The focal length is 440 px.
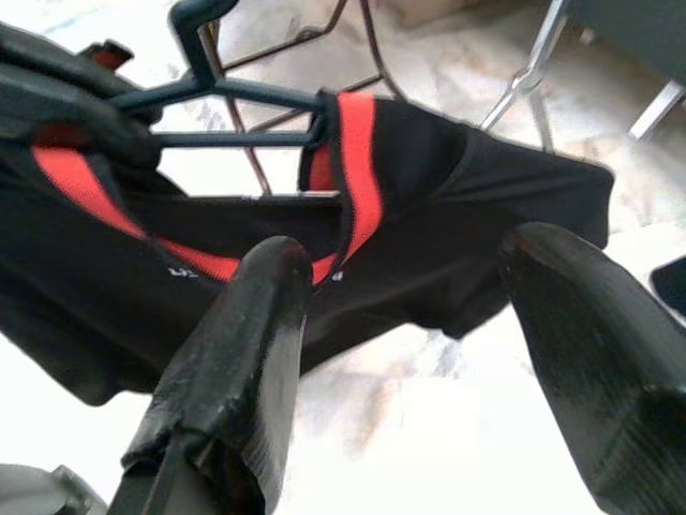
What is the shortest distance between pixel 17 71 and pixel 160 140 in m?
0.051

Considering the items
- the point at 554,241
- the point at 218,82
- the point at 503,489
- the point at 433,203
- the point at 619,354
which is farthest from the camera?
the point at 503,489

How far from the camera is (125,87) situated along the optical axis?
173 millimetres

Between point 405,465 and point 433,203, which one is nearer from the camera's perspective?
point 433,203

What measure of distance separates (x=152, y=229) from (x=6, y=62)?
0.076 meters

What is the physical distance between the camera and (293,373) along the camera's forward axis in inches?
3.05

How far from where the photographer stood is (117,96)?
0.171 metres

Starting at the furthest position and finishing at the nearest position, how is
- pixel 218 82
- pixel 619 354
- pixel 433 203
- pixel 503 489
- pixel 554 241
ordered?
1. pixel 503 489
2. pixel 433 203
3. pixel 218 82
4. pixel 554 241
5. pixel 619 354

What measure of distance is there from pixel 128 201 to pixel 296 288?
5.08 inches

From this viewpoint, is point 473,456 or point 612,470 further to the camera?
point 473,456

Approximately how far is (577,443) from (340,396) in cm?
82.3

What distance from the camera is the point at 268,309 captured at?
2.64 inches

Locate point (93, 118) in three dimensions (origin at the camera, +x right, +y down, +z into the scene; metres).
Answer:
(-0.095, -0.051, 0.162)

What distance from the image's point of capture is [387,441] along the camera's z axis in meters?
0.816

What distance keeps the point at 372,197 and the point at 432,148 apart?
0.032 meters

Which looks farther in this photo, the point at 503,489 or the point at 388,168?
the point at 503,489

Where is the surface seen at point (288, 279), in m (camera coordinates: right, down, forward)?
(-0.010, 0.005, 0.077)

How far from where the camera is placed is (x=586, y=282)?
2.76 inches

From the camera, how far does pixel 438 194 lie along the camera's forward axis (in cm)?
19.0

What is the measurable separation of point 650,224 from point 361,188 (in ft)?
3.854

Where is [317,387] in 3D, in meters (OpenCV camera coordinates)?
(-0.056, 0.269, 0.861)

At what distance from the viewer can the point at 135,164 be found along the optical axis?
0.176 m

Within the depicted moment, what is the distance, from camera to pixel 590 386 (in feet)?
0.222
